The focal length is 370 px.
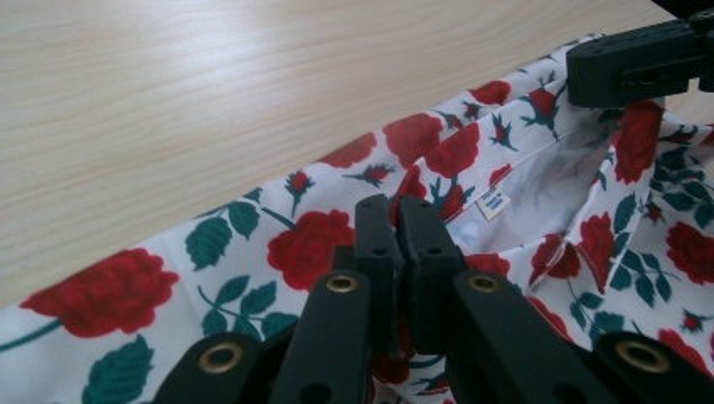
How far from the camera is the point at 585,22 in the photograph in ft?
1.121

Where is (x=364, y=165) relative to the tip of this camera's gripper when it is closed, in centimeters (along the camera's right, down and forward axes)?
(-0.6, -2.5, 6.6)

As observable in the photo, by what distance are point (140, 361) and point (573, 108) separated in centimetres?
20.6

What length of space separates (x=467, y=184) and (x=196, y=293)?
11.8 cm

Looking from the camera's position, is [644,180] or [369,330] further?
[644,180]

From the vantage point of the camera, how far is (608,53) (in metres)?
0.145

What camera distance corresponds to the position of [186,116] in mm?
186

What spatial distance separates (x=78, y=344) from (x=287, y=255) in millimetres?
73

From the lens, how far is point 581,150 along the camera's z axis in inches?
7.17

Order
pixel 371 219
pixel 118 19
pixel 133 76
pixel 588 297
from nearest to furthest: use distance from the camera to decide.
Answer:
pixel 371 219 → pixel 588 297 → pixel 133 76 → pixel 118 19

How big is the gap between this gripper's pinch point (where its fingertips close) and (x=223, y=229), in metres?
0.070

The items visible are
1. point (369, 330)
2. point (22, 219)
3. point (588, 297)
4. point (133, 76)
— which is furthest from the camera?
point (133, 76)

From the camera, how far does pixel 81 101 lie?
0.583 feet

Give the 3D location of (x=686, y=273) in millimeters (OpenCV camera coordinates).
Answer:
(175, 38, 193)

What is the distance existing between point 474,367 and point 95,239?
0.148m

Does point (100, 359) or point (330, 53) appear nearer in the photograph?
point (100, 359)

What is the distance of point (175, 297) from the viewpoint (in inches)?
5.12

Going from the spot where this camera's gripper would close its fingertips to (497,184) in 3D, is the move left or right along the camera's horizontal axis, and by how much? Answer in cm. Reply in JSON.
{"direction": "right", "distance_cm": 5.5}

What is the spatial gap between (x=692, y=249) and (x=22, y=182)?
32.6 centimetres

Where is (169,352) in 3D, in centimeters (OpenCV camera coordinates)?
(-5.6, 4.5, 10.9)

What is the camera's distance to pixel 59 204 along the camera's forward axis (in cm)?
14.9

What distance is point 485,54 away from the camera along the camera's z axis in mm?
275

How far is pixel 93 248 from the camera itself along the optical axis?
0.468 feet

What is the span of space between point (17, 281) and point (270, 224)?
0.091m

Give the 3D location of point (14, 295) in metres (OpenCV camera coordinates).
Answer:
(-0.121, 0.033, 0.129)

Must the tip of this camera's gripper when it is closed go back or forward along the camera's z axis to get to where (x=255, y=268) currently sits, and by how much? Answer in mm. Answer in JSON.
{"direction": "forward", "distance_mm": 29}

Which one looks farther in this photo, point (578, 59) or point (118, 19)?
point (118, 19)
